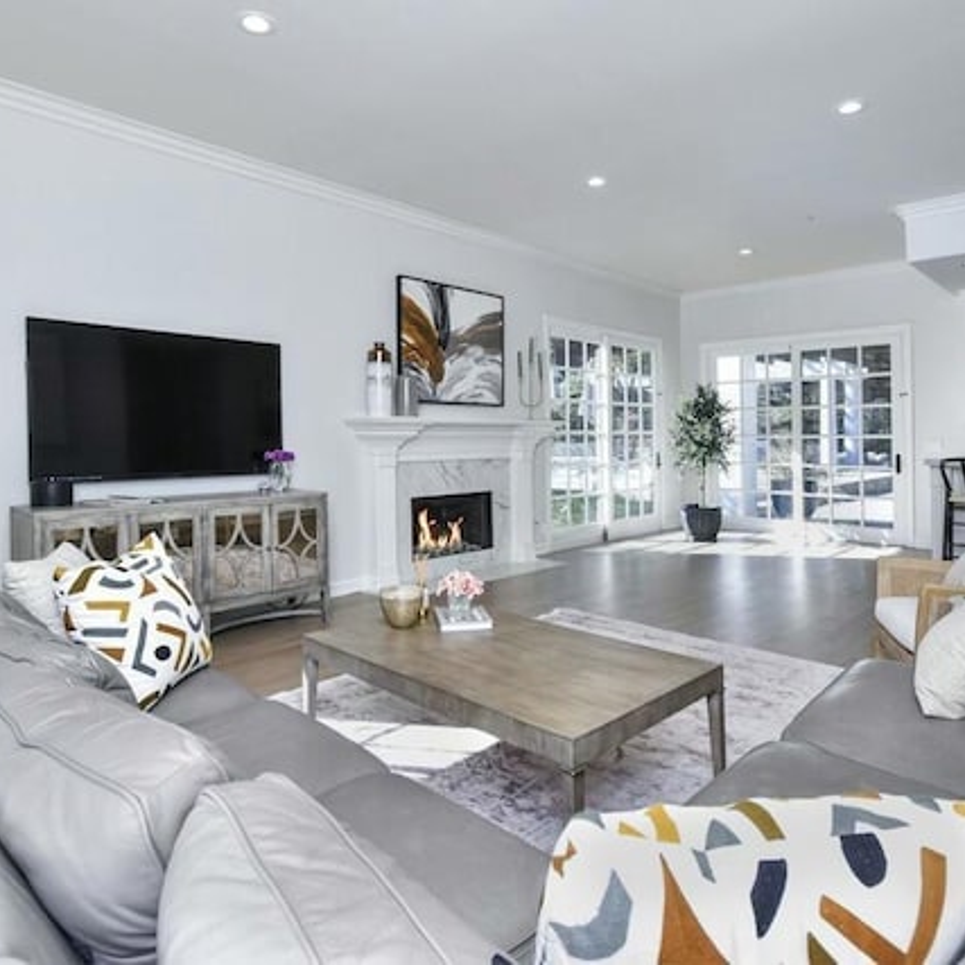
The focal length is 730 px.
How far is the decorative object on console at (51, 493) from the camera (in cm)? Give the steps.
Edges: (28, 493), (74, 493)
Physical size: about 22.9 cm
Size in pixels = 74 - 28 = 46 px
Depth = focal length * physical size / size in pixels = 730 * 22.9 / 46 = 363.4 cm
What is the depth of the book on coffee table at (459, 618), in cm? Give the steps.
Edges: (435, 619), (492, 617)
Physical size: about 21.5 cm
Size in pixels = sqrt((492 - 435)^2 + (619 - 617)^2) = 57 px
Depth = focal length * physical size / size in pixels = 730 * 21.5 / 57 = 275.4 cm
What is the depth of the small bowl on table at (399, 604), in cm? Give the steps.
Edges: (379, 605), (425, 605)
Physical size: about 17.2 cm
Size in pixels = 425 - 379 = 46 px
Depth = focal length * physical size / size in pixels = 730 * 17.2 / 46 = 273.0 cm
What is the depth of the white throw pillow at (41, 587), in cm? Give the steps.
Edges: (72, 543), (44, 626)
Physical size: about 24.3 cm
Size in pixels = sqrt((72 - 44)^2 + (626 - 543)^2) = 88 px
Depth = focal length * physical size / size in pixels = 730 * 24.3 / 88 = 201.6 cm
